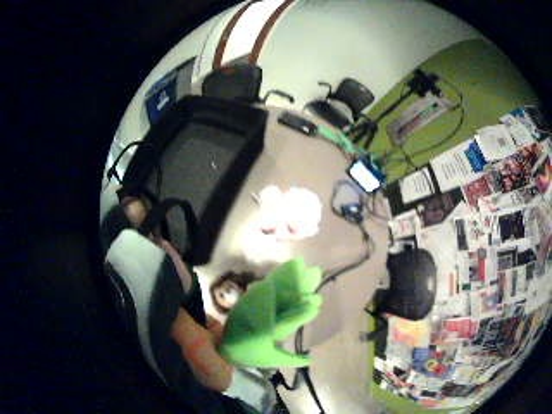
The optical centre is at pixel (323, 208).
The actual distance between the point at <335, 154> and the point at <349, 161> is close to 7 cm.
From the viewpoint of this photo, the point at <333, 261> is 38 cm away.
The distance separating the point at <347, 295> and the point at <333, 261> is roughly 12 cm.
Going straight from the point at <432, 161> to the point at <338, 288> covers 99 cm.
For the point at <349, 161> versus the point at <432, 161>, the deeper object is the point at <432, 161>.
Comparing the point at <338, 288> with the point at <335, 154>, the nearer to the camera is the point at <338, 288>.
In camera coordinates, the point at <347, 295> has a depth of 37 cm.
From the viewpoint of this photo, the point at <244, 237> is 28 cm away.
